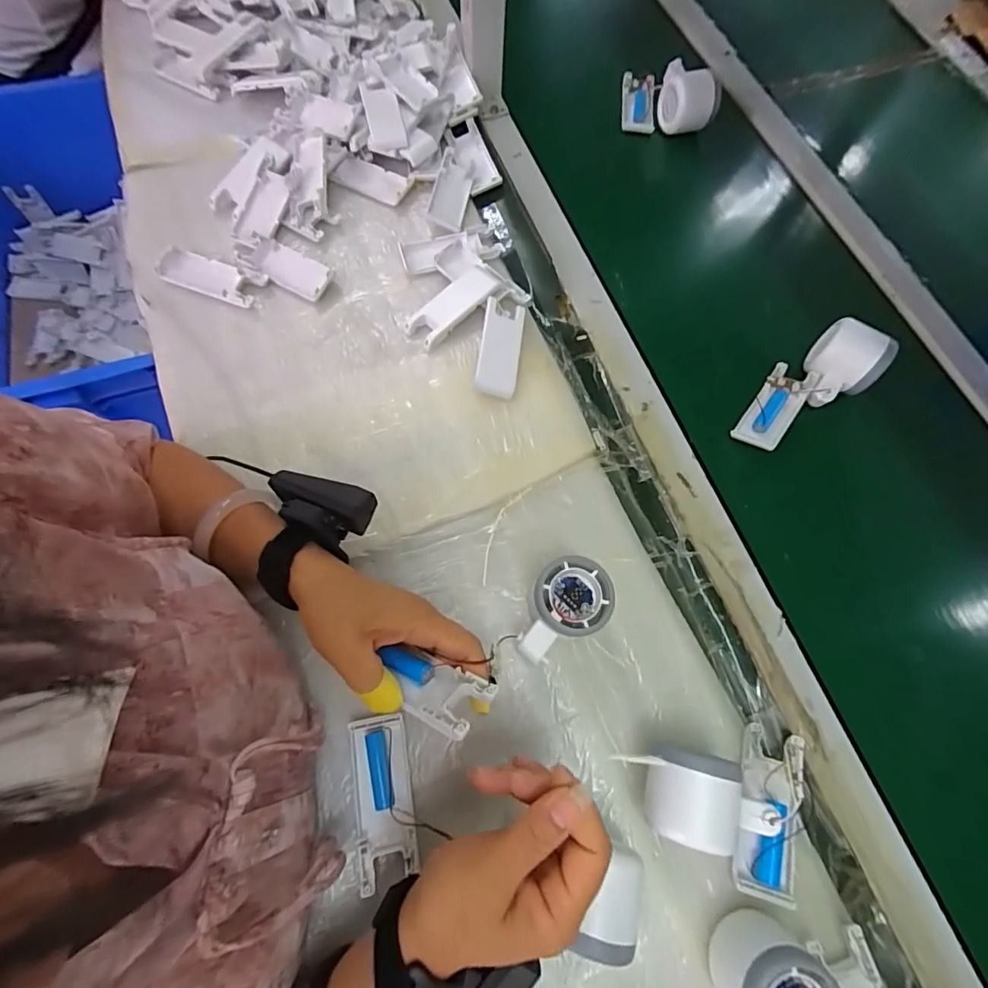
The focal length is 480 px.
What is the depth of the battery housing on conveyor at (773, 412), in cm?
46.0
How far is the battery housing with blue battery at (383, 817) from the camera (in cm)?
33.7
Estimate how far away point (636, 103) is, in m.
0.604
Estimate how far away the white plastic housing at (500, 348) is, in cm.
45.3
